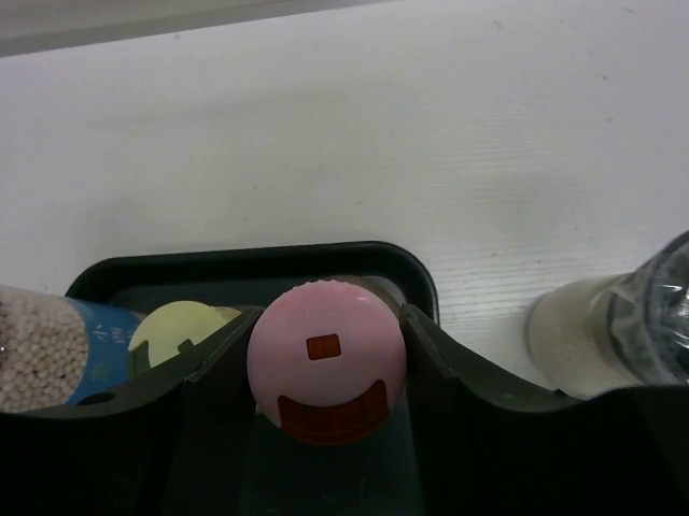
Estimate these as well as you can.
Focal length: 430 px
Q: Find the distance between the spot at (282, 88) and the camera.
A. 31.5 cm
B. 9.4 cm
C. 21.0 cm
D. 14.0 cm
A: A.
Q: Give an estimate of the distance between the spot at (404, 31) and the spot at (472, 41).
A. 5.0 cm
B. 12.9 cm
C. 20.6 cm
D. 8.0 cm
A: A.
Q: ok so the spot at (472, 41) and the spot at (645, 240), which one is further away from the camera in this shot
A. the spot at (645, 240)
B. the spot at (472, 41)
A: B.
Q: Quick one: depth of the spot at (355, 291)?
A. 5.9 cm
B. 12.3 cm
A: B.
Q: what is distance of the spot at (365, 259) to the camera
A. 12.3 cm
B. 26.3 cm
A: B.
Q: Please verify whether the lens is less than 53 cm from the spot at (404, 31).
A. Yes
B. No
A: A.
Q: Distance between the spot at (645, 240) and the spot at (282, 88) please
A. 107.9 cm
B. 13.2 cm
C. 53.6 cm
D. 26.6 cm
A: D.
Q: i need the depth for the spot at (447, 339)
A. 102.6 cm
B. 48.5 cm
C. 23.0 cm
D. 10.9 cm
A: D.
